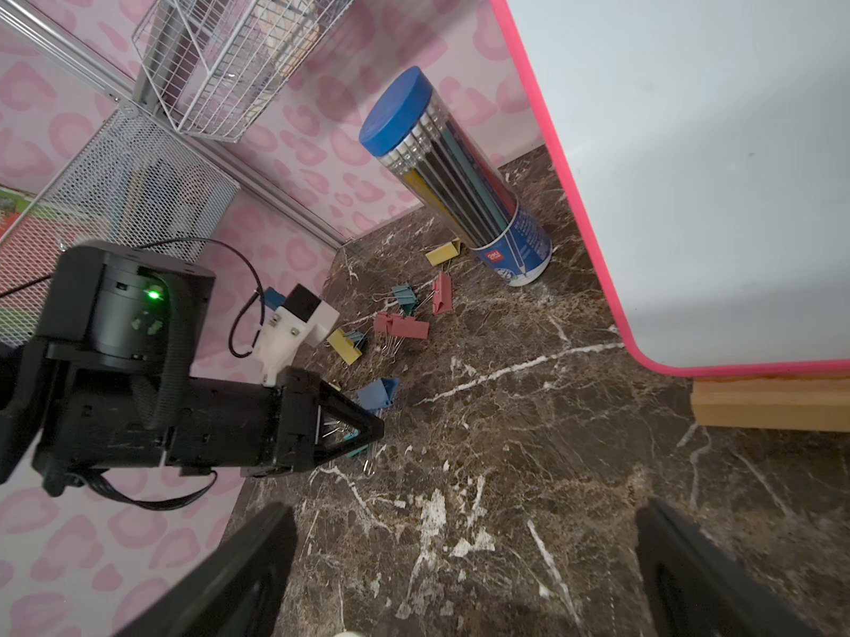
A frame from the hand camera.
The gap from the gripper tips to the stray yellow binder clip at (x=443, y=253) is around 43 cm.
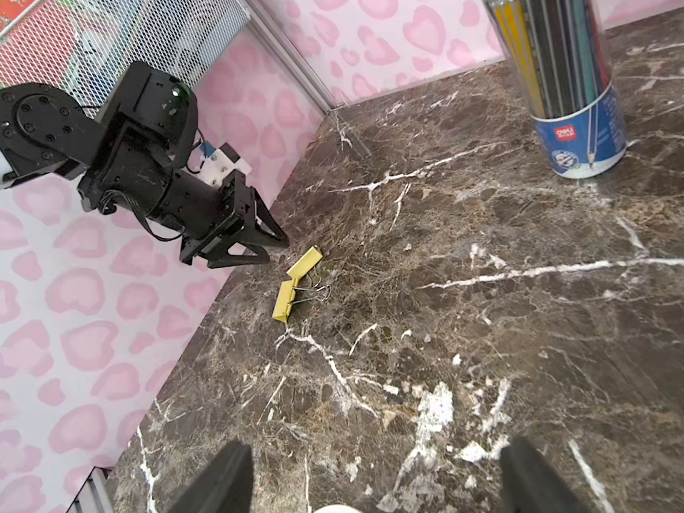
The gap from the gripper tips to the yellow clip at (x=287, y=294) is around 42 cm.
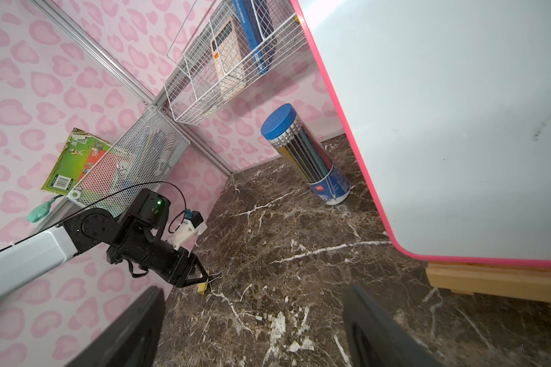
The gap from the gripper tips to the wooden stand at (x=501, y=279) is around 23 cm.
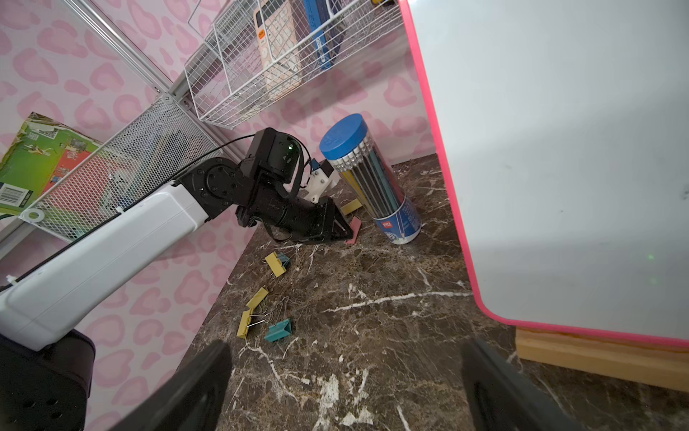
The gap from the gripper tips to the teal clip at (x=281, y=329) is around 39 cm.
